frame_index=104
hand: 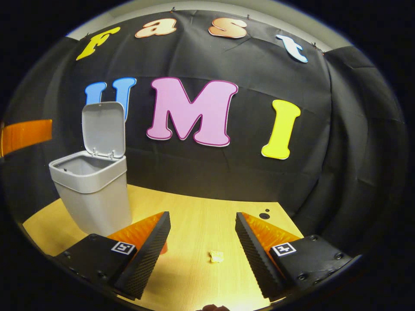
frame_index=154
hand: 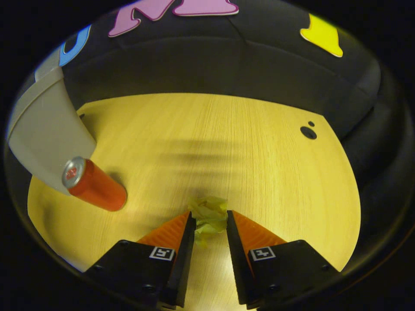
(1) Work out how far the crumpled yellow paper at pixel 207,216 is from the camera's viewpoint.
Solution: Around 125 millimeters
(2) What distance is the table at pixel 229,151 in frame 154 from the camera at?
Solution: Around 230 millimeters
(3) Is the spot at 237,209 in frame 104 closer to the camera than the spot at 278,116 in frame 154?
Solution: No
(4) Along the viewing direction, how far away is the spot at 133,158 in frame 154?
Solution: Around 221 millimeters
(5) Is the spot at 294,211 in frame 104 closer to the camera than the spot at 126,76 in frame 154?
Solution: No
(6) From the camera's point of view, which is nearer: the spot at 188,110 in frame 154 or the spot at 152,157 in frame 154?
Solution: The spot at 152,157 in frame 154
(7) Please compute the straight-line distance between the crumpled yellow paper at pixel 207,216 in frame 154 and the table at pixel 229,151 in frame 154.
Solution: Around 135 millimeters
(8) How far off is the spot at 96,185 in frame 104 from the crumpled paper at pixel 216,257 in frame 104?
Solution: Around 431 millimeters
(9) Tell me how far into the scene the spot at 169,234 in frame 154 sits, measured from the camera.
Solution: Around 92 millimeters
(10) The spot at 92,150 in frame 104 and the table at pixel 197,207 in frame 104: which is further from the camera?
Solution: The table at pixel 197,207 in frame 104
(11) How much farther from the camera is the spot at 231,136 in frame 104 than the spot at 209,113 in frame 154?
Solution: 284 millimeters
